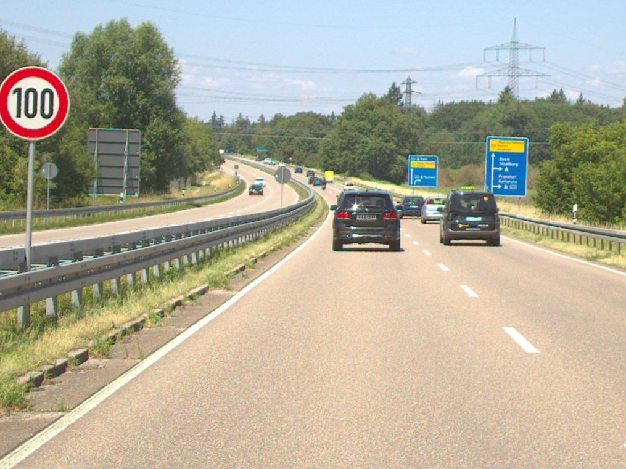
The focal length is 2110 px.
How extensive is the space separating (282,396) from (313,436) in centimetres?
275

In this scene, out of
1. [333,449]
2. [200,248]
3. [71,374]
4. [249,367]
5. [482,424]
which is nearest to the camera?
[333,449]

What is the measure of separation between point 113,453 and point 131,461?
366 mm

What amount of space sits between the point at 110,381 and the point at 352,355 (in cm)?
337

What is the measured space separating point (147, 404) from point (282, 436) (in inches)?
90.1

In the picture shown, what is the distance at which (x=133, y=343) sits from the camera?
2162 cm

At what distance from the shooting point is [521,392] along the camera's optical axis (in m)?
16.4

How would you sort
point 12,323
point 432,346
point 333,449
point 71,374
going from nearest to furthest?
point 333,449
point 71,374
point 12,323
point 432,346

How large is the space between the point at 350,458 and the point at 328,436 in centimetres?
111

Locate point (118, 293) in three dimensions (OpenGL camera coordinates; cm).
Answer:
(-247, -75, -2705)

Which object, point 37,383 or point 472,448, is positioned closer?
point 472,448

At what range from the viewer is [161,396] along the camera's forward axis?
16.0 metres

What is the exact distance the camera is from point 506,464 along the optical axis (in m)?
12.0

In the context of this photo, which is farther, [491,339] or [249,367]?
[491,339]

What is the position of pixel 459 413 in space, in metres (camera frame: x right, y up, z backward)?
(1.04, -1.26, -14.95)

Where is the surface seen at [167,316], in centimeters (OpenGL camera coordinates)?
(-172, -96, -2507)

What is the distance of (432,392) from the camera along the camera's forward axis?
16391mm

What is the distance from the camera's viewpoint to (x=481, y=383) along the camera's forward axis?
17.4 metres

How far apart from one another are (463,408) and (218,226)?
29246 mm

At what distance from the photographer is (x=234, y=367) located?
1902 centimetres

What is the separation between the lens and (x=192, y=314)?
2690 centimetres

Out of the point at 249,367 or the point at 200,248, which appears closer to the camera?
the point at 249,367

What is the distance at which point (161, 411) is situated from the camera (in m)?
15.0
